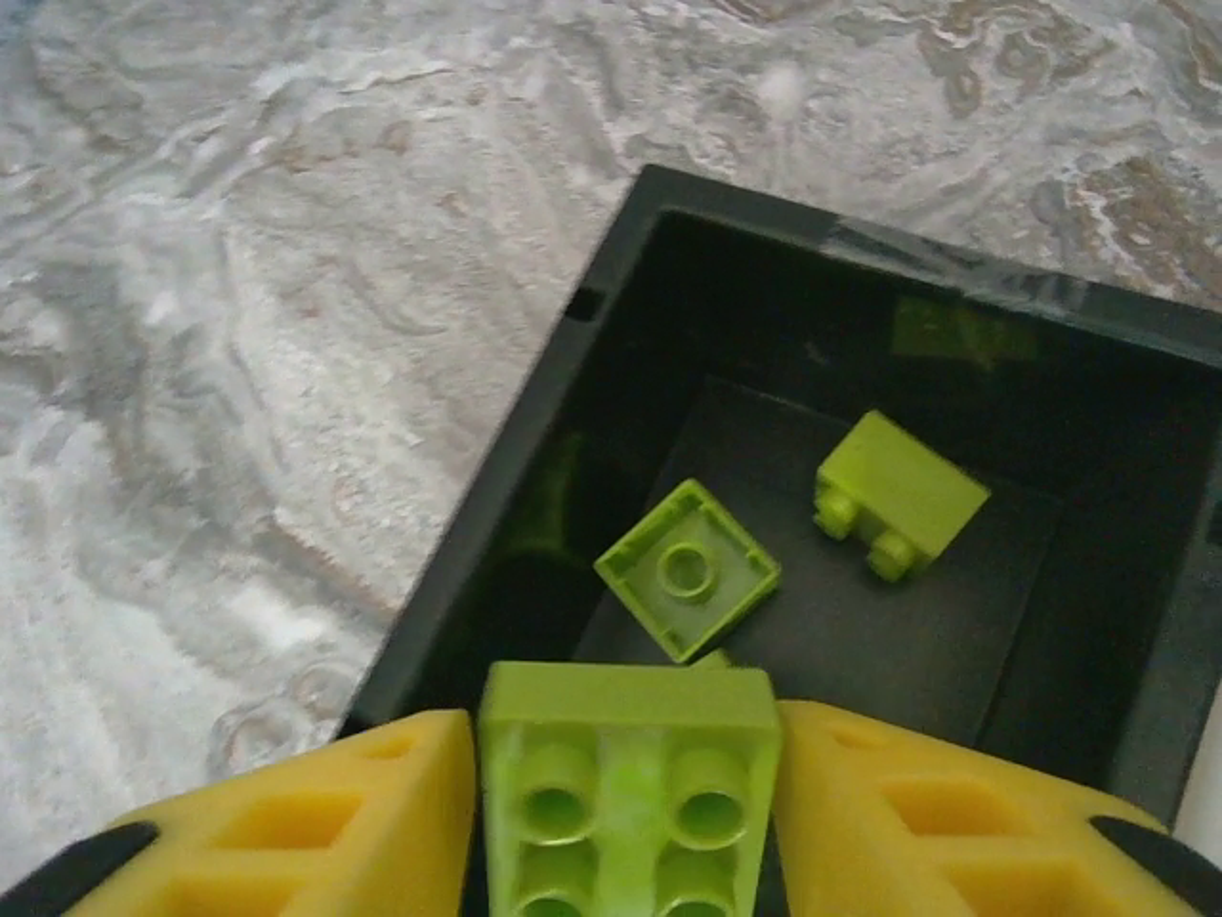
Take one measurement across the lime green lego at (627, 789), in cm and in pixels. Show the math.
True size ~ 3.2 cm
Opposite edges: (482, 789), (774, 789)
Size in pixels = 774 - 482 = 292 px
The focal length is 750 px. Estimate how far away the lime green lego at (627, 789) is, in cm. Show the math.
Distance from the camera = focal length * true size / size in pixels = 750 * 3.2 / 292 = 8.2 cm
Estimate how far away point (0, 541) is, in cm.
26.2
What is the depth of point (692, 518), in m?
0.184
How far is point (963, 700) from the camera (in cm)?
17.6
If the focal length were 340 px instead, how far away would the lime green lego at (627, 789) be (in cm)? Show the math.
Distance from the camera = focal length * true size / size in pixels = 340 * 3.2 / 292 = 3.7 cm
